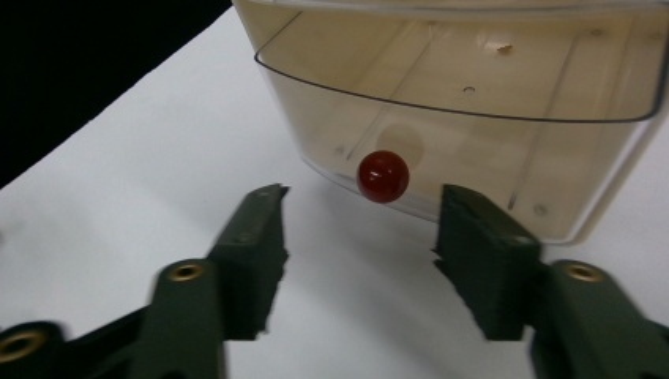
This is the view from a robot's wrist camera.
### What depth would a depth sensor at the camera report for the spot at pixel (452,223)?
Roughly 91mm from the viewpoint.

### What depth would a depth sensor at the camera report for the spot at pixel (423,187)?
Roughly 166mm from the viewpoint.

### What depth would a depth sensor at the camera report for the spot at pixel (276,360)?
Roughly 140mm from the viewpoint.

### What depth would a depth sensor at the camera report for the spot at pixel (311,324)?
Roughly 146mm from the viewpoint.

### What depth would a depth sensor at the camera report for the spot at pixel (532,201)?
Roughly 147mm from the viewpoint.

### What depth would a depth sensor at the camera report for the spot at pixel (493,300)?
Roughly 73mm from the viewpoint.

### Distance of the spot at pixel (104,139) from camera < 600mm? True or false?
True

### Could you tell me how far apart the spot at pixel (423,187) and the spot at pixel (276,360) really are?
101mm or so.

